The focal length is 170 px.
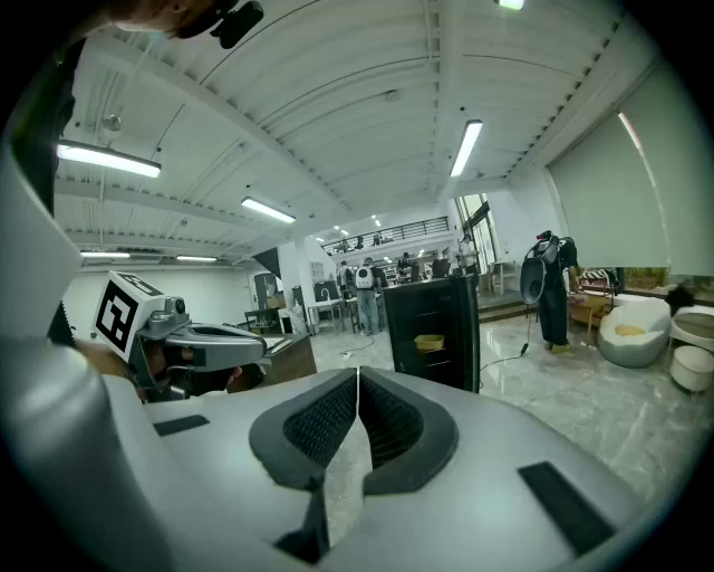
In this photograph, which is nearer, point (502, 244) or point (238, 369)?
point (238, 369)

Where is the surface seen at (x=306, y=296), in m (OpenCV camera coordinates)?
(-1.381, 0.300, 4.341)

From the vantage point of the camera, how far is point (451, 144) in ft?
6.133

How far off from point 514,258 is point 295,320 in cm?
544.1

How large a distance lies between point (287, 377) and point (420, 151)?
318.3 cm

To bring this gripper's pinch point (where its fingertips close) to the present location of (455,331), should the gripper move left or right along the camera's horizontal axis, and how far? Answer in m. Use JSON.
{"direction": "right", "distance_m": 0.518}

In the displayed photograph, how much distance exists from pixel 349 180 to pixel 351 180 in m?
0.040

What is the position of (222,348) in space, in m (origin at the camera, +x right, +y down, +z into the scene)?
(-0.137, 0.063, 0.137)

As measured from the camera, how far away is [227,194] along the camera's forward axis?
2.146m

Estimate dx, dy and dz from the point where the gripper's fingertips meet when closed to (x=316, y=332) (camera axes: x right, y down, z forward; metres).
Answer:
(-1.111, 1.193, 4.201)

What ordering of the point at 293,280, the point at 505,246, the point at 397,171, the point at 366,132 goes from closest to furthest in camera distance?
the point at 366,132
the point at 397,171
the point at 505,246
the point at 293,280

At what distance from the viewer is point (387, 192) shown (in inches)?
129.83

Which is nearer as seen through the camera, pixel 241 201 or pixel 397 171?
pixel 241 201

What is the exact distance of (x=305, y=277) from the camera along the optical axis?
4.379 metres

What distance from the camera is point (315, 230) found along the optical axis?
416.5 cm

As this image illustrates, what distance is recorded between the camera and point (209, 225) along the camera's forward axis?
2.807 meters

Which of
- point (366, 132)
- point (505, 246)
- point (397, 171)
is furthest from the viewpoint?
point (505, 246)

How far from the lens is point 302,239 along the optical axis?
441.3cm

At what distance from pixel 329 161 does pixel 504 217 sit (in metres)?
3.900

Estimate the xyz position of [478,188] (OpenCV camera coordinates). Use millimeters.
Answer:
(2617, -2126, 2949)

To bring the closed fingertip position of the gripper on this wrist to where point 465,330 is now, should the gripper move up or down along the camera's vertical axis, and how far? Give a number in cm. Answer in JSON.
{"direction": "down", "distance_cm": 17.2}

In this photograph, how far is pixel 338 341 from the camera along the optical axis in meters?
3.407

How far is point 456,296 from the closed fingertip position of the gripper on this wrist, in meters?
0.833

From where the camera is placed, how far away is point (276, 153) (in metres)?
1.549

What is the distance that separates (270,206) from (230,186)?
710mm

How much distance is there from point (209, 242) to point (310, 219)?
286.0cm

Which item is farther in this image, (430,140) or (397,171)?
(397,171)
